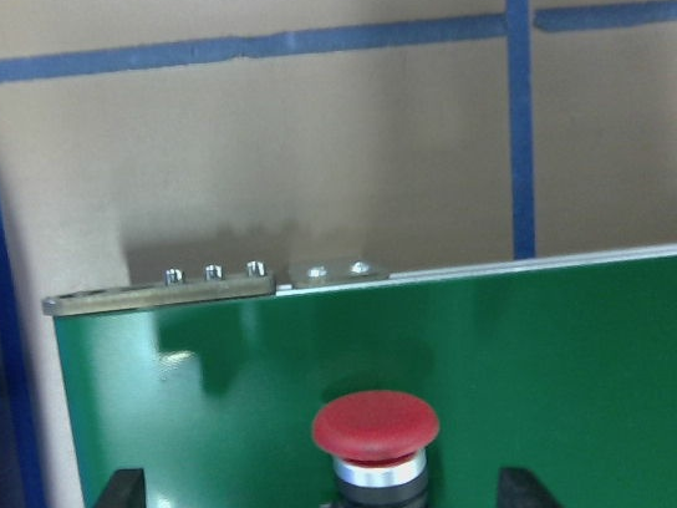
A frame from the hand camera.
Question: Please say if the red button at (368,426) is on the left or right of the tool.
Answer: right

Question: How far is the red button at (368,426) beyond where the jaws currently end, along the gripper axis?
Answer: 0.035 m

